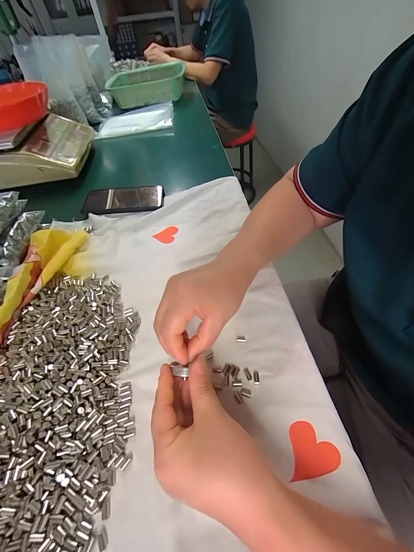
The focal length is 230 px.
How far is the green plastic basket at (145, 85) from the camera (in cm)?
89.7
